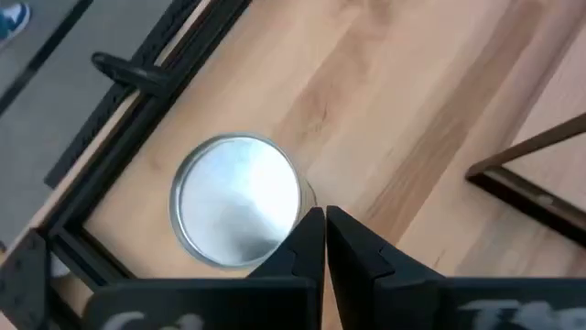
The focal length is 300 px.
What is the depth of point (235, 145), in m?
0.145
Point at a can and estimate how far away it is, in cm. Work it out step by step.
Location: (243, 197)
Edges: (185, 248), (282, 151)
Apparent span = √((282 − 185)² + (248 − 151)²) = 137 px
Real span ≈ 6.4 cm
Depth = focal length × real span / apparent span = 300 × 6.4 / 137 = 14.0 cm
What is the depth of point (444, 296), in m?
0.036
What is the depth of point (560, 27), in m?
0.235
